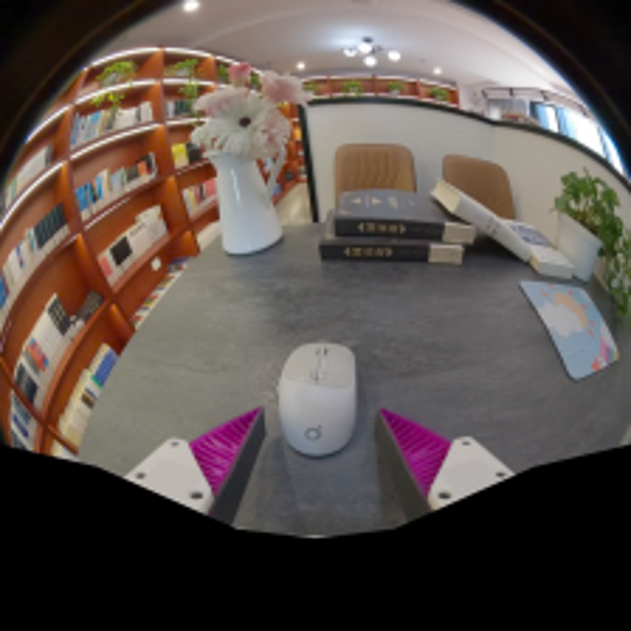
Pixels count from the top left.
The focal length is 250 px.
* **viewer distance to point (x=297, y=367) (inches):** 8
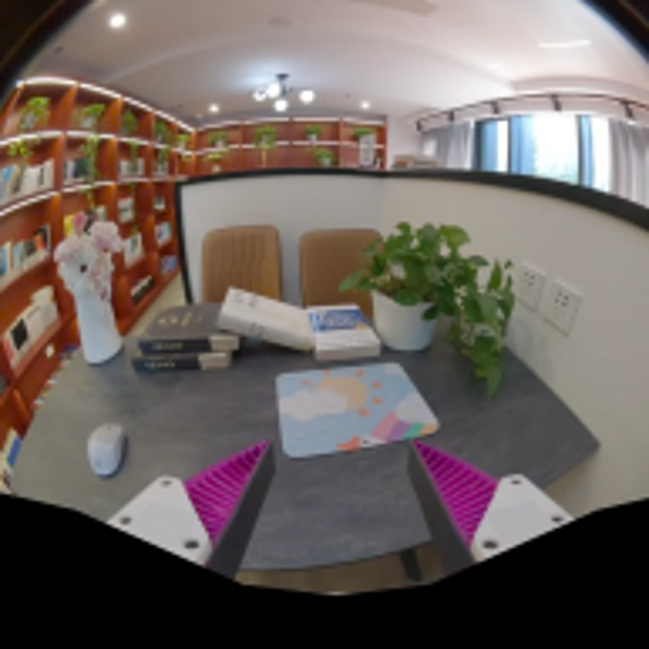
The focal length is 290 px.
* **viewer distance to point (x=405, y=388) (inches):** 21
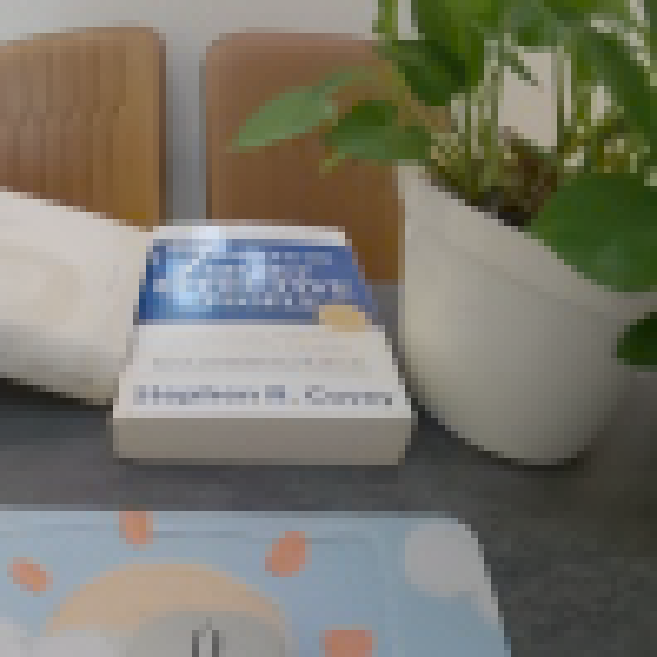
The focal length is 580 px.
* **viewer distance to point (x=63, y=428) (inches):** 11
